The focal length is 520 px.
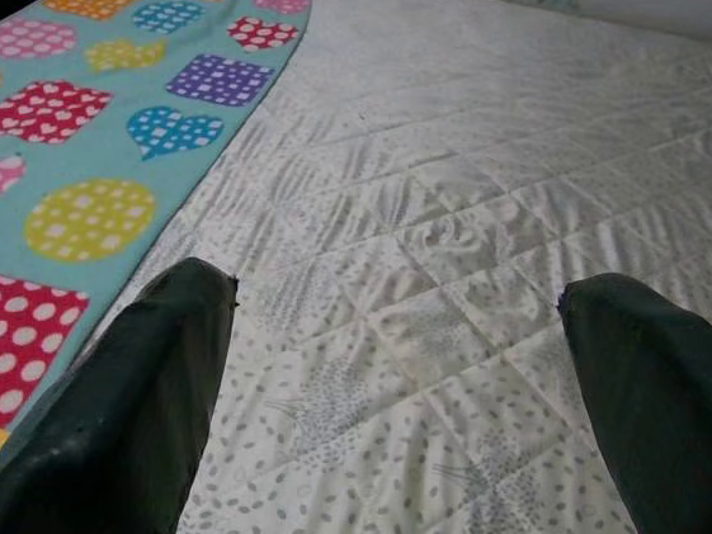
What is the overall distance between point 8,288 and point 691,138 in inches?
37.04

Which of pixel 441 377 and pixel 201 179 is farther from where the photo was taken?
pixel 201 179

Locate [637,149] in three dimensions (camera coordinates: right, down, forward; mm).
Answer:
(423, -177, 771)

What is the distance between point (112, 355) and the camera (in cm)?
6.5

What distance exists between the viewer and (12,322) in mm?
463

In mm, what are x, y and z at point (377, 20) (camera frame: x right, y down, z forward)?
(42, -473, 990)

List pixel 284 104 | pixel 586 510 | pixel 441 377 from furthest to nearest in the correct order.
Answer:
pixel 284 104, pixel 441 377, pixel 586 510

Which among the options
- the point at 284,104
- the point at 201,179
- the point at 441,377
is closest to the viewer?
the point at 441,377

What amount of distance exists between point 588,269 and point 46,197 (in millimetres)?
612

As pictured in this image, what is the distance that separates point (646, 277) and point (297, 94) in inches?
21.04

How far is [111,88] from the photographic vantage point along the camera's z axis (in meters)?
0.735

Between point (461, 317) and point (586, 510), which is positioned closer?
point (586, 510)

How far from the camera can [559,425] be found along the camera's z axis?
0.445 meters

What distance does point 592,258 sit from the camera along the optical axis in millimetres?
595

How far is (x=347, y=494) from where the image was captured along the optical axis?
0.390m

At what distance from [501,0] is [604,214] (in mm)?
715

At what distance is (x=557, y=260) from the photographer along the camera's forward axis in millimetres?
586

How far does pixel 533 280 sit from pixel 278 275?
0.274m

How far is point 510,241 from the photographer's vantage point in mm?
600

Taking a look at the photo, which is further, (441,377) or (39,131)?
(39,131)

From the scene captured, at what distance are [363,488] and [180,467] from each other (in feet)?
1.141

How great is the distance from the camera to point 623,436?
3.23 inches

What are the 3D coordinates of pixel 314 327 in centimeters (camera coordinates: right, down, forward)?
(-4.0, 5.8, 49.1)
